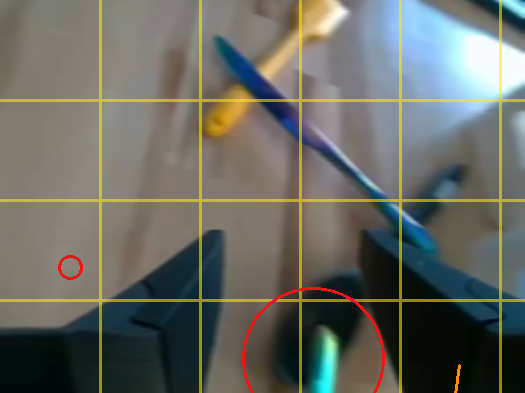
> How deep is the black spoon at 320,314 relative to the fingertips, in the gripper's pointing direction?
approximately 9.9 centimetres
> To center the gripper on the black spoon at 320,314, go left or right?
right
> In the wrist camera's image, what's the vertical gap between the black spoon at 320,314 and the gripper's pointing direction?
10.8 centimetres down
